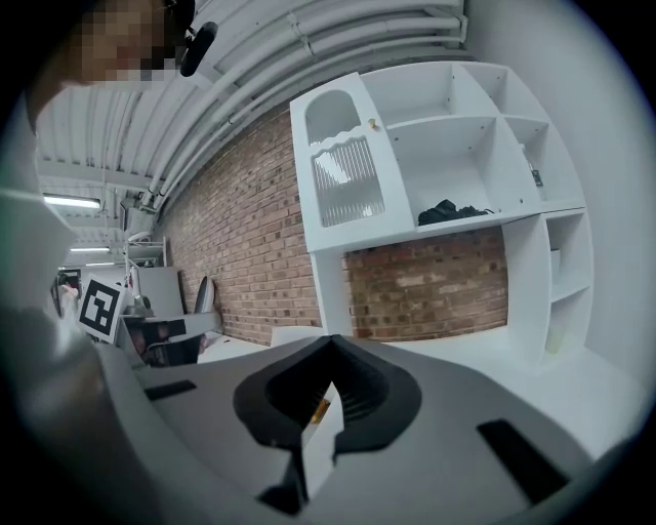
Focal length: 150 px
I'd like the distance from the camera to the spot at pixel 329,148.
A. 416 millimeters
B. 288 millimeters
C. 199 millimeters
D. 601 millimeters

A. 416 millimeters

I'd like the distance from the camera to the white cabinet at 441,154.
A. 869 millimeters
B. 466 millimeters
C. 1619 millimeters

B. 466 millimeters

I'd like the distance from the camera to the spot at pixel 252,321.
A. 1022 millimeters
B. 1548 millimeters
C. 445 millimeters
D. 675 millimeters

A. 1022 millimeters

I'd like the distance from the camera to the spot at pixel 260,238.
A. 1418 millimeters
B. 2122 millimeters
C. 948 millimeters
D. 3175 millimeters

C. 948 millimeters

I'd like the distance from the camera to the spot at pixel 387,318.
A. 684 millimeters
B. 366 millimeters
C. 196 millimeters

A. 684 millimeters

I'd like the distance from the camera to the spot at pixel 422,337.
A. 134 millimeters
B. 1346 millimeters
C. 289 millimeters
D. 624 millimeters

D. 624 millimeters

